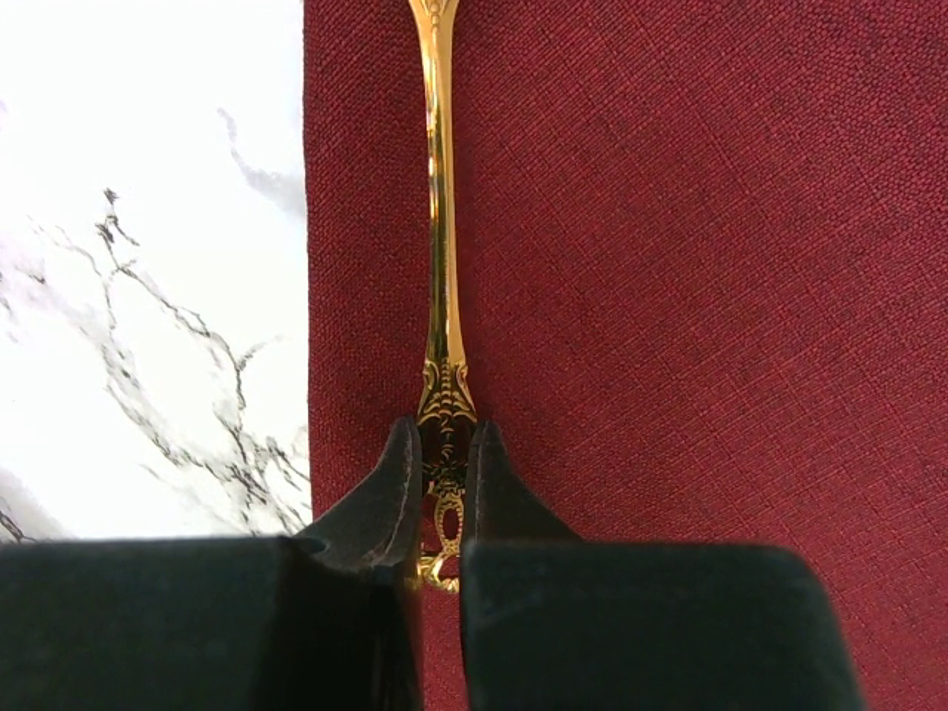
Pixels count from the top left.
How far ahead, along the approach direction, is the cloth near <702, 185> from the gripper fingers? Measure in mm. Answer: I'd say 27 millimetres.
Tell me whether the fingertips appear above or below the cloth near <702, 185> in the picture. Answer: In the picture, the fingertips are below the cloth near <702, 185>.
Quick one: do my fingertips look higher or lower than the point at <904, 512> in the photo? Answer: The fingertips are higher in the photo.
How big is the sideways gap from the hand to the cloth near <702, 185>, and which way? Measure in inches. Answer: For the cloth near <702, 185>: 2.2 inches right.
